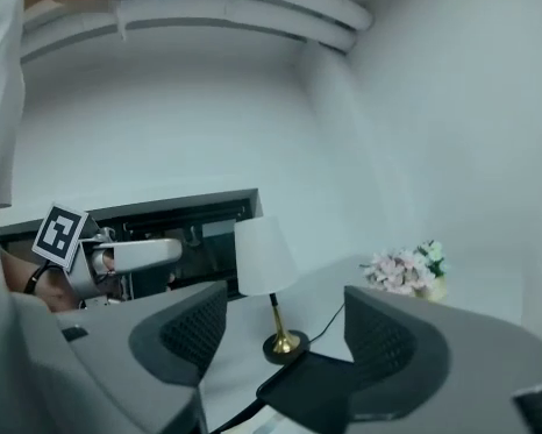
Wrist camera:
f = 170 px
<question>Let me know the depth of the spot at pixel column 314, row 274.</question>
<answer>About 104.7 centimetres.</answer>
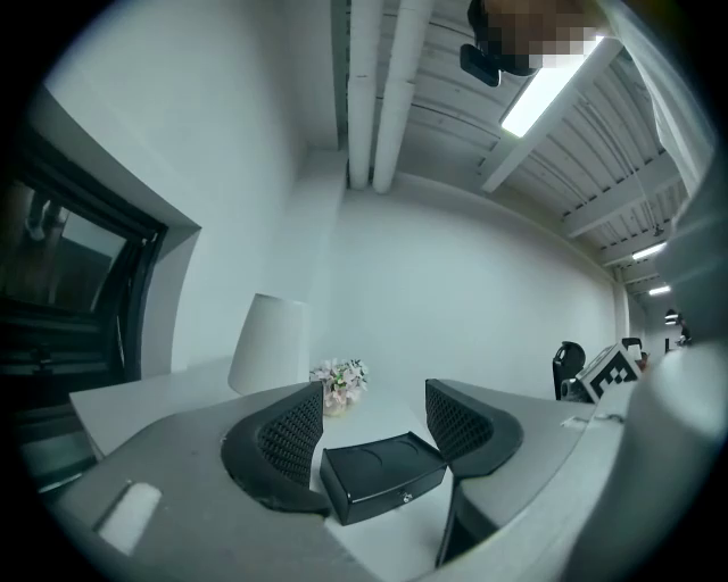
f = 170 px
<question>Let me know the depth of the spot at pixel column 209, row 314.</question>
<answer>About 63.6 centimetres.</answer>
